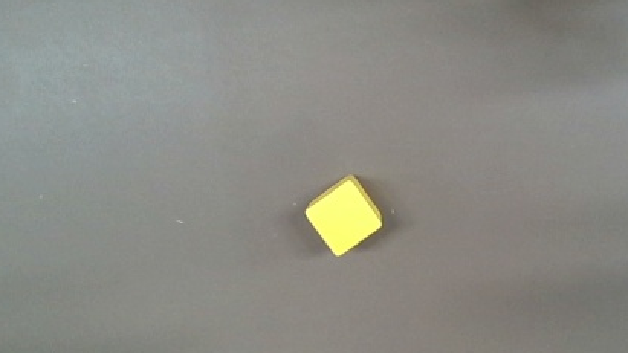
(1) Is the breadth of the block at column 344, row 219 smaller than 30 millimetres? Answer yes or no.
Solution: No
(2) What's the depth of the block at column 344, row 219 in this frame (mm)? No need to be exact.
Solution: From the look of it, the block at column 344, row 219 is 513 millimetres from the camera.
